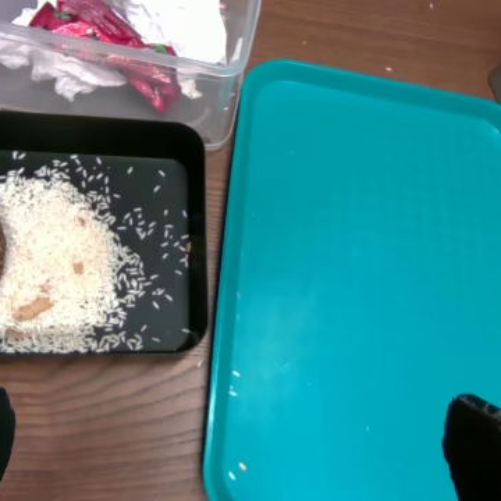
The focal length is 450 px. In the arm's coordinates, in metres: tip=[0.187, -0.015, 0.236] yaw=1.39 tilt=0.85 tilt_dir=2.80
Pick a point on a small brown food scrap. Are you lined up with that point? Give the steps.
Small brown food scrap: at (29, 311)
Going straight down, the gripper lands at: (165, 426)
Offset right in the image ~ -0.102 m
Offset up in the image ~ 0.077 m
Image right, in the arm's axes = (cos(yaw), sin(yaw)) = (cos(1.39), sin(1.39)) = (0.180, 0.984)
Image up, in the arm's axes = (-sin(yaw), cos(yaw)) = (-0.984, 0.180)
Move = offset right * image right + offset up * image up = -0.102 * (0.180, 0.984) + 0.077 * (-0.984, 0.180) = (-0.094, -0.087) m
Goal = tip + move = (0.187, -0.015) + (-0.094, -0.087) = (0.093, -0.102) m
Distance to move = sqrt((-0.094)**2 + (-0.087)**2) = 0.128 m
Lined up (within 0.02 m)? 0.128 >= 0.02, so no
